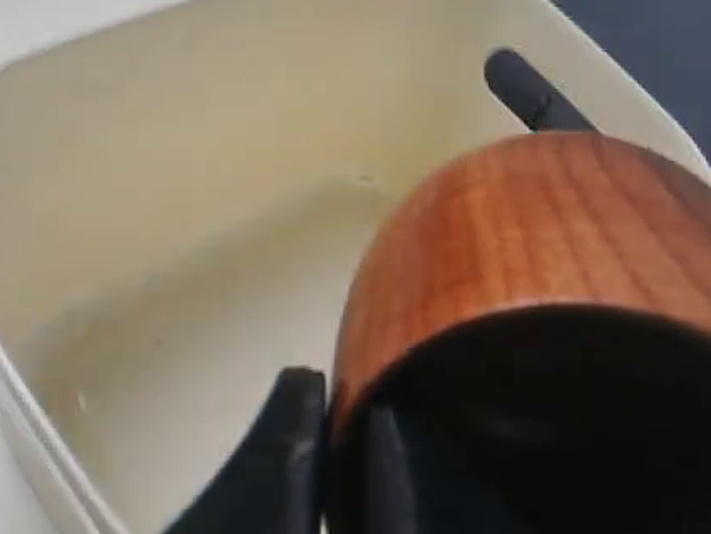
Input: nearer the camera? point x=629, y=526 or point x=213, y=340
Output: Point x=629, y=526
Input: Point x=521, y=51 vs point x=536, y=419: is the first one farther from the camera?
Output: Yep
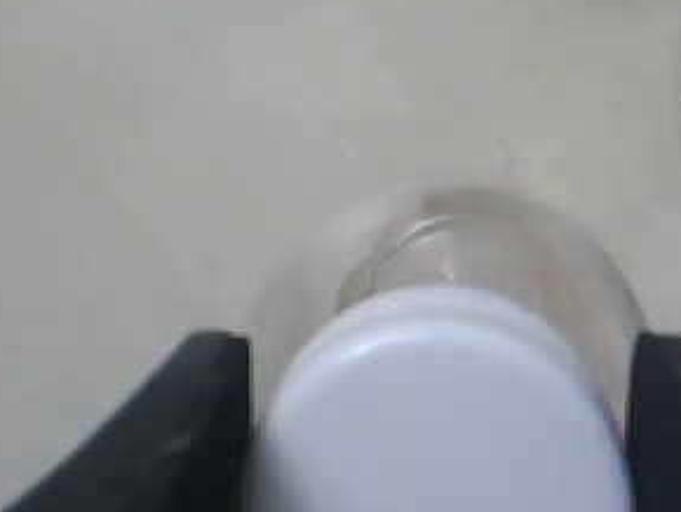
Input: Point x=437, y=492 vs point x=534, y=135: is the first one farther from the camera?
Output: Nope
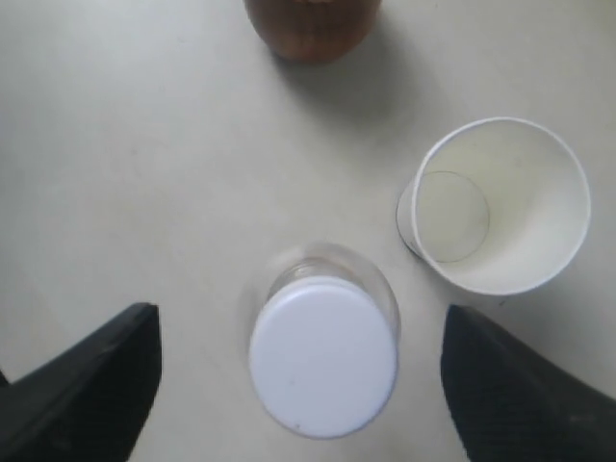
Input: Point x=29, y=385 vs point x=326, y=155: is the first one farther from the camera?
Output: Nope
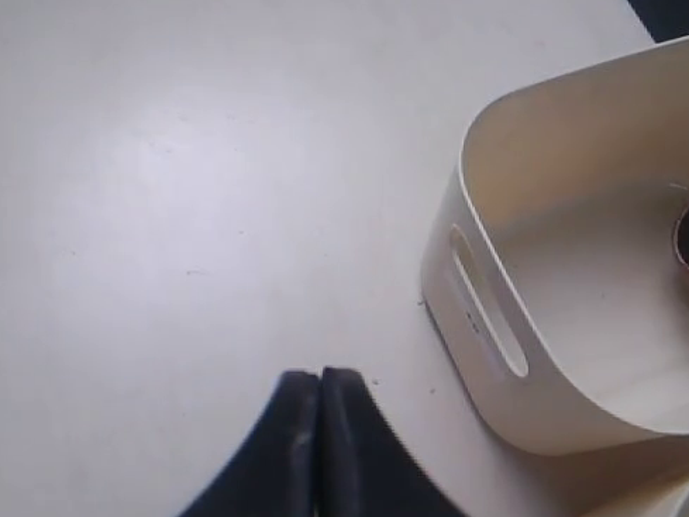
Input: Point x=333, y=166 vs the bin seen at x=483, y=347: is the first one farther from the camera?
Output: Yep
